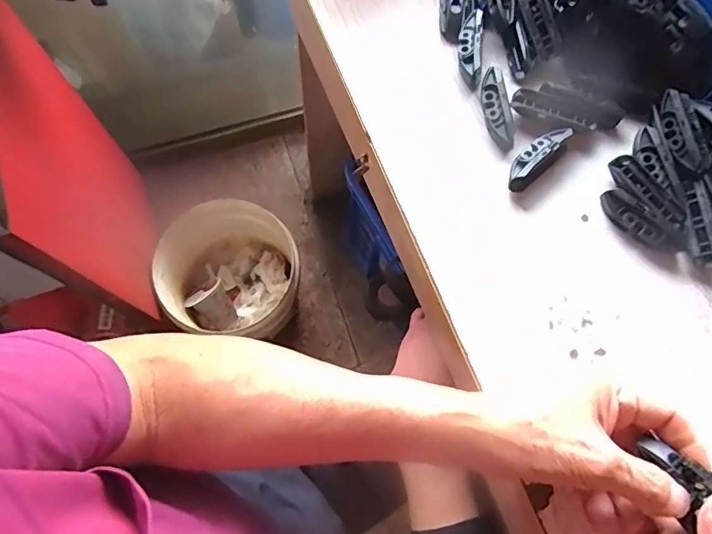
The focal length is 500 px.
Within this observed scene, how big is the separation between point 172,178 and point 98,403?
3.511 feet

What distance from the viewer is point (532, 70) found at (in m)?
0.434

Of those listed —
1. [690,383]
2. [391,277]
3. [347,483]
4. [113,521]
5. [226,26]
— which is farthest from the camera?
[226,26]

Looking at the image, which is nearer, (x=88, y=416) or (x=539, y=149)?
(x=88, y=416)

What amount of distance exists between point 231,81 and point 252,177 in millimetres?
287

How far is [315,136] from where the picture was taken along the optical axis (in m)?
0.925

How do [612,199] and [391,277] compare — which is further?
[391,277]

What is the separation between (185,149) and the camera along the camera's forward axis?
125.6 cm

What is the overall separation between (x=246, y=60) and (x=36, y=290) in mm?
878

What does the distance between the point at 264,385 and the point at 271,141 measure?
1.055 m

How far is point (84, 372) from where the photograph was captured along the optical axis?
11.10 inches

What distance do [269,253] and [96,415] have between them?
837 mm

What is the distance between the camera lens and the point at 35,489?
22.2 cm

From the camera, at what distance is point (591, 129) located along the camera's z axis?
423mm

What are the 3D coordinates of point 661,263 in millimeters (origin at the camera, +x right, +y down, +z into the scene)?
(243, -3, 396)

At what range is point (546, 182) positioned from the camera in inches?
16.31

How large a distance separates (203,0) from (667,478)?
1.225 metres

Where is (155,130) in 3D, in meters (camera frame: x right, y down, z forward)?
(-0.563, -0.384, 1.400)

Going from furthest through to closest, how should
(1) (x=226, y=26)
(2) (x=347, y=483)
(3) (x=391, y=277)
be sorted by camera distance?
(1) (x=226, y=26)
(3) (x=391, y=277)
(2) (x=347, y=483)

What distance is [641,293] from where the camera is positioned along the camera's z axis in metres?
0.388

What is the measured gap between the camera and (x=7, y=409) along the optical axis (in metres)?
0.231

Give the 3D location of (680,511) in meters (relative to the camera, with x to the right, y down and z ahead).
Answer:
(0.180, 0.136, 0.277)

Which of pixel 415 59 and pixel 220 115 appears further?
pixel 220 115
